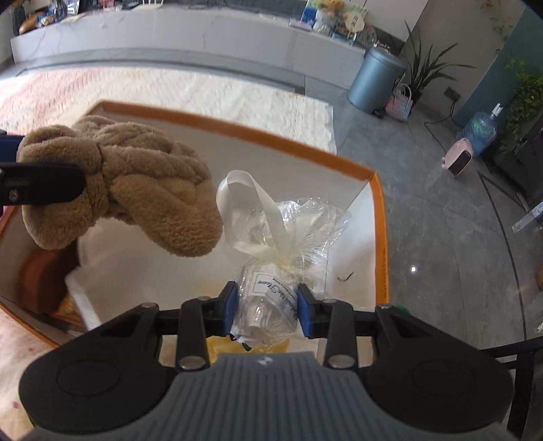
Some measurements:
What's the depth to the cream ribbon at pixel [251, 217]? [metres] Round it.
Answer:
About 0.14 metres.
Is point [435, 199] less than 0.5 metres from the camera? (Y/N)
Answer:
N.
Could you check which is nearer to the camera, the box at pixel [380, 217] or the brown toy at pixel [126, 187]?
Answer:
The brown toy.
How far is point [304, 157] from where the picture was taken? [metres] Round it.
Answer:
About 0.22 metres.
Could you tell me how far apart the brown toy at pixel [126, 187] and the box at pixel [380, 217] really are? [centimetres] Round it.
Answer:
About 18 centimetres.
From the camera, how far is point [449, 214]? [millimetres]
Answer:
About 1084 millimetres.
